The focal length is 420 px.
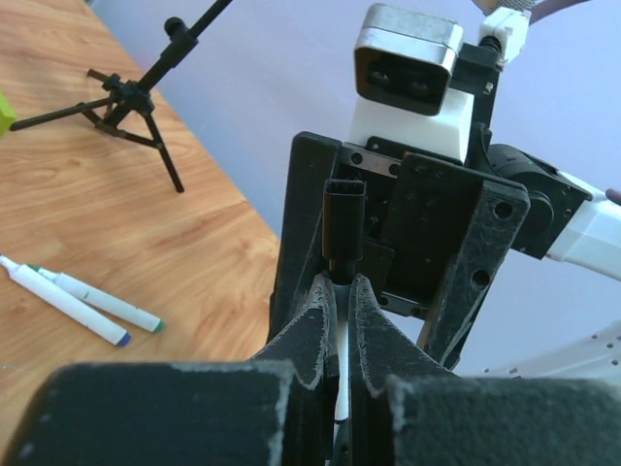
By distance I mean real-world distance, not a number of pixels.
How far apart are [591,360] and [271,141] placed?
0.55m

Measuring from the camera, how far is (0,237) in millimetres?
326

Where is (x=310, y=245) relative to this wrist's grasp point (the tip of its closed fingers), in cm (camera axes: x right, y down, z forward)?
(-1.2, -1.3, 4.7)

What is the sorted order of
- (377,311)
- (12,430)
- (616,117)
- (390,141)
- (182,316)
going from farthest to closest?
1. (616,117)
2. (182,316)
3. (12,430)
4. (390,141)
5. (377,311)

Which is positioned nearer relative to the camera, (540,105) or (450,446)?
(450,446)

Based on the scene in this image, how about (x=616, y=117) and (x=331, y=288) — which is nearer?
(x=331, y=288)

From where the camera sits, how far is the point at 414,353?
82mm

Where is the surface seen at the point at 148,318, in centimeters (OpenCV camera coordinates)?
(-13.7, 7.3, 37.0)

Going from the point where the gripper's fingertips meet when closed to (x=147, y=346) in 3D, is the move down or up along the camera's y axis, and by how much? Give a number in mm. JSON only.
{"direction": "down", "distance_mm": 77}

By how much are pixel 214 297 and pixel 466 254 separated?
1.135 ft

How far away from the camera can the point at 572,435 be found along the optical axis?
0.03 metres

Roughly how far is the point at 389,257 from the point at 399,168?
0.05m

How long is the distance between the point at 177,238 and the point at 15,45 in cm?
26.4

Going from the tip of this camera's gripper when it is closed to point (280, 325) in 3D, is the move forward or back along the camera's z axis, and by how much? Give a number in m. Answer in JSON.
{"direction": "forward", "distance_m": 0.043}

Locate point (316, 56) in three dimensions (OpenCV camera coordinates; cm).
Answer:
(1.1, -27.7, 66.3)

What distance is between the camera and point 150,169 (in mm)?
530

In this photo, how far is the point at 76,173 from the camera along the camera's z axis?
1.400 feet

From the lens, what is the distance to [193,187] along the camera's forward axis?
22.84 inches

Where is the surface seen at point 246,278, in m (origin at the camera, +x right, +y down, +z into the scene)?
(-0.080, 0.058, 0.548)

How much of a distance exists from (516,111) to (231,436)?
684 mm

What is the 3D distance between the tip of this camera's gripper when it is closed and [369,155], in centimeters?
8.2

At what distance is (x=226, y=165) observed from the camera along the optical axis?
0.73 m

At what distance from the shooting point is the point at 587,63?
0.57m

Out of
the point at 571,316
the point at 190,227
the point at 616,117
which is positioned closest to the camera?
the point at 190,227

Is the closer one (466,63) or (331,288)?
(331,288)

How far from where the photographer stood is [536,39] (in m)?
0.58

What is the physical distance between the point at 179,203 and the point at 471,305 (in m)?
0.43
